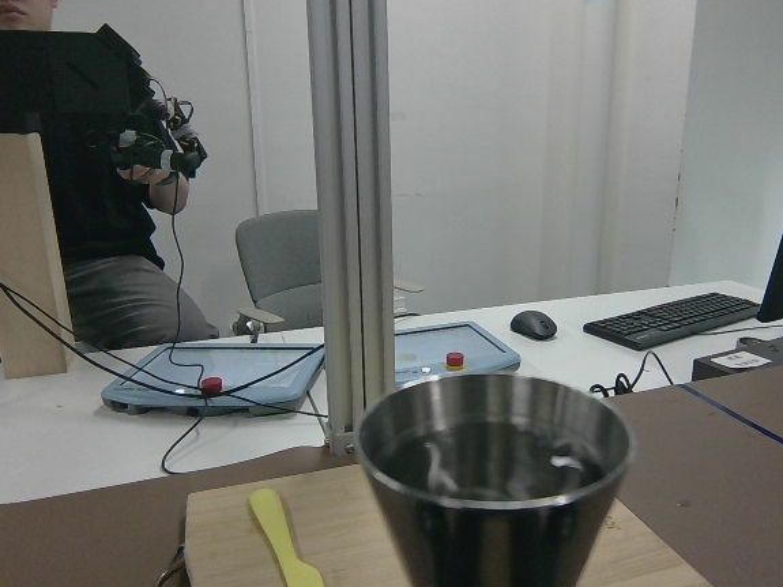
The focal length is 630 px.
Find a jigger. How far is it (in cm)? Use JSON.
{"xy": [494, 471], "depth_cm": 13.3}
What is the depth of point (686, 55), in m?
2.166
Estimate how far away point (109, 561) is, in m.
0.460
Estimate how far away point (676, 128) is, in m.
2.247
